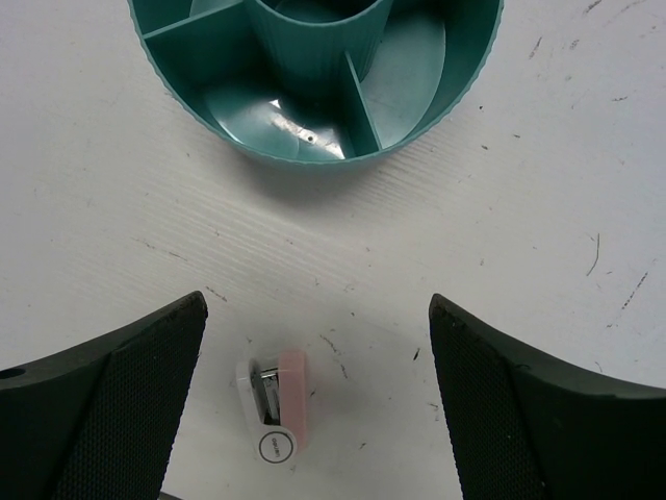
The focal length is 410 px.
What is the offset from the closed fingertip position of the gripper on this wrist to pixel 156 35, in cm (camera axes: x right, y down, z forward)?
(-6.2, -10.2, 0.7)

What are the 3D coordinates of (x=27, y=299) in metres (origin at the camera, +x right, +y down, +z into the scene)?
(-0.197, 0.028, 0.259)

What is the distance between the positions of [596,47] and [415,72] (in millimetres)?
127

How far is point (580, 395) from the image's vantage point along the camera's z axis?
6.1 cm

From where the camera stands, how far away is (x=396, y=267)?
265 mm

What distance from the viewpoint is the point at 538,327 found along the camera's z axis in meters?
0.273

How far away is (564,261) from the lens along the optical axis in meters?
0.269

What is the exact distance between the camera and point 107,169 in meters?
0.252

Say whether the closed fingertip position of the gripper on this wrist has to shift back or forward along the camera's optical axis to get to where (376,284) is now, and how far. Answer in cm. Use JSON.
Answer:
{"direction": "forward", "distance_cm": 11.7}

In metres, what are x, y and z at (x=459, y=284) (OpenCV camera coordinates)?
(0.083, 0.019, 0.268)

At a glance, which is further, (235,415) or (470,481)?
(235,415)

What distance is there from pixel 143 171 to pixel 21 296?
0.114 metres

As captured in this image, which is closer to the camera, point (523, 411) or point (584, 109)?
point (523, 411)

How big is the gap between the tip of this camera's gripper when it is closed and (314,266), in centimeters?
11.5

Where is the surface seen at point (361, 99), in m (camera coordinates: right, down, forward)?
(0.011, -0.063, 0.163)

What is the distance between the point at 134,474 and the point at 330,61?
0.515ft

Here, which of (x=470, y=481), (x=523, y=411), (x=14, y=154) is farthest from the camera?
(x=14, y=154)

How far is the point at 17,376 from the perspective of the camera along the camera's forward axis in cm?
7.4

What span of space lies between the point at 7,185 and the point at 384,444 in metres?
0.296

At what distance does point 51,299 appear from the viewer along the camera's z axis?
26.0 cm

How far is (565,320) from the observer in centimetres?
27.3

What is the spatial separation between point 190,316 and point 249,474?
0.637 ft

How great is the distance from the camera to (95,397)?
8.1 cm

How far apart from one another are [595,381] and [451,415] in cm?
5.5

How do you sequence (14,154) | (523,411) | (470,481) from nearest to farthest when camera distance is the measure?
(523,411)
(470,481)
(14,154)

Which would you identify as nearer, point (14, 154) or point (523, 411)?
point (523, 411)

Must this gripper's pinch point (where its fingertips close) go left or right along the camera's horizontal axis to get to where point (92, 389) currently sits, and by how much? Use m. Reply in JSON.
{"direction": "left", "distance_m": 0.042}
